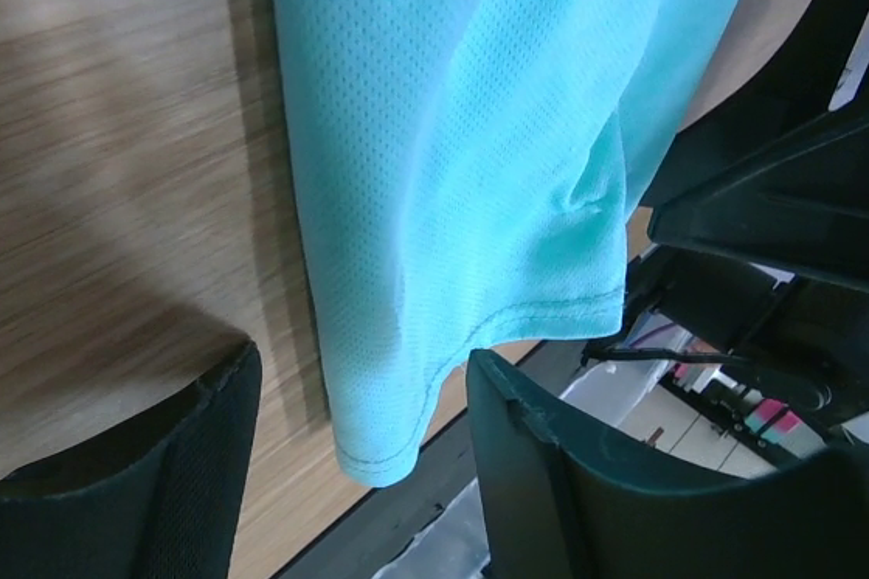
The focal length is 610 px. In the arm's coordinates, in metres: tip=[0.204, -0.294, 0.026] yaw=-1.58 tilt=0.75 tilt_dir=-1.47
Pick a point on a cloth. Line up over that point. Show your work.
Cloth: at (492, 64)
Where the gripper would land: (358, 346)
Error right in the picture ≈ 0.040 m
Error up in the picture ≈ 0.059 m
Picture right, in the arm's axes = (cos(yaw), sin(yaw)) = (cos(-1.58), sin(-1.58)) = (-0.009, -1.000)
Picture up, in the arm's axes = (-sin(yaw), cos(yaw)) = (1.000, -0.009)
Move = error right * picture right + error up * picture up = 0.040 * (-0.009, -1.000) + 0.059 * (1.000, -0.009) = (0.059, -0.041) m
New position = tip + move = (0.204, -0.294) + (0.059, -0.041) = (0.263, -0.335) m
Length of the move = sqrt(0.059^2 + (-0.041)^2) = 0.072 m
Lined up before moving (within 0.02 m)? 0.072 >= 0.02, so no
